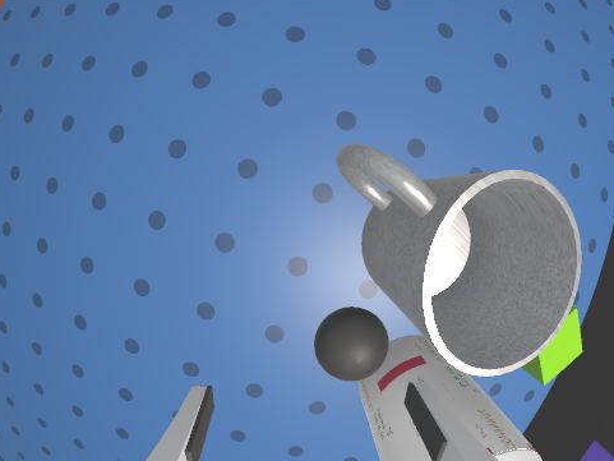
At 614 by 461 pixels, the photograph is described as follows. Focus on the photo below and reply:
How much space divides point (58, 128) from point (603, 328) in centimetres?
215.4

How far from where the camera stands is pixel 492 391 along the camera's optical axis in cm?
20.9

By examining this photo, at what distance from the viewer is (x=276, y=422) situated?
0.666 feet

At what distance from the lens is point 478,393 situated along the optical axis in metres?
0.126

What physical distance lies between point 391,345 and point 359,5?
21.9 centimetres

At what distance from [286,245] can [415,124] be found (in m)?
0.109

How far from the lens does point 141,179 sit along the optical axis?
18.4 cm

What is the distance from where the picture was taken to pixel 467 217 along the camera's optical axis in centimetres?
18.8

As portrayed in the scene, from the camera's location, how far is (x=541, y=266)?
4.81 inches

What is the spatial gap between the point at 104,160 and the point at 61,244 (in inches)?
2.72

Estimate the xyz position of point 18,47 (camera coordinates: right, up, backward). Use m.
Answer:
(-0.234, 0.162, -0.166)

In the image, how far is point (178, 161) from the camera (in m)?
0.184

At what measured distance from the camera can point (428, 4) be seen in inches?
7.07

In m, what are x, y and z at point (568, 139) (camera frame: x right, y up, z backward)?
(0.205, 0.075, -0.192)
